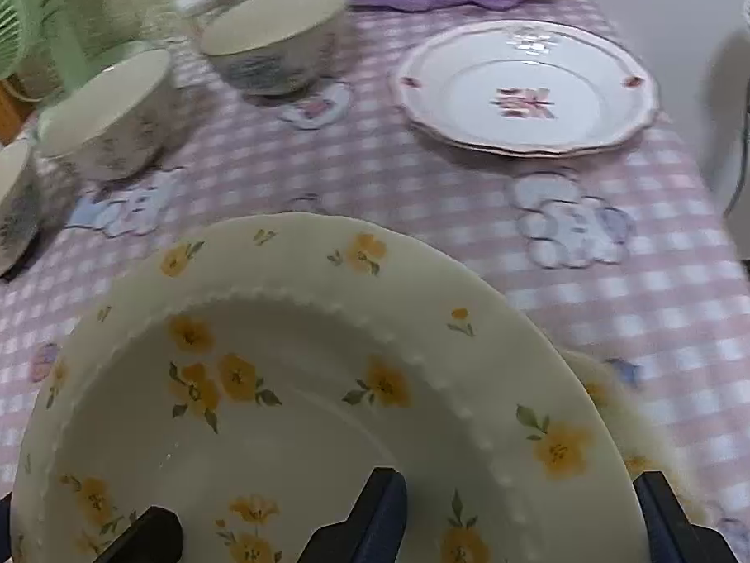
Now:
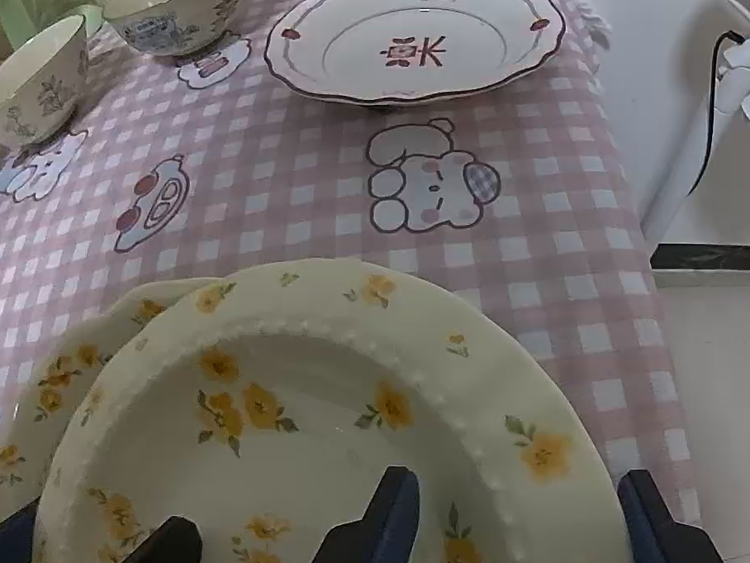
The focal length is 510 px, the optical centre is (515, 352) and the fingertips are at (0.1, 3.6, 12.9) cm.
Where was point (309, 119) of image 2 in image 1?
[440, 164]
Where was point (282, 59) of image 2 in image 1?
[413, 106]
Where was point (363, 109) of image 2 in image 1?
[498, 157]
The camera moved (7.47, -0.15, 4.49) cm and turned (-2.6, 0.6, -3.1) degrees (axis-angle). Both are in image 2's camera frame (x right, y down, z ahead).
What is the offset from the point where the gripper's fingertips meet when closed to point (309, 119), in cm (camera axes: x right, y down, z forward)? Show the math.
Match in image 1: (440, 164)
Lens distortion: too large to triangulate
Depth by eye ≈ 24.8 cm
Right of the camera ≈ -11.6 cm
Down from the camera ≈ -13.1 cm
Offset = (right, down, depth) - fingertips = (-11.6, -13.1, 24.8) - (0.1, 3.6, 12.9) = (-11.7, -16.7, 11.9) cm
Would closing now pinch that exact spot? no
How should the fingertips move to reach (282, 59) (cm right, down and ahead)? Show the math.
Match in image 1: (413, 106)
Lens distortion: too large to triangulate
Depth by eye ≈ 22.7 cm
Right of the camera ≈ -13.0 cm
Down from the camera ≈ -16.3 cm
Offset = (right, down, depth) - fingertips = (-13.0, -16.3, 22.7) - (0.1, 3.6, 12.9) = (-13.1, -19.9, 9.8) cm
Would closing now pinch that exact spot? no
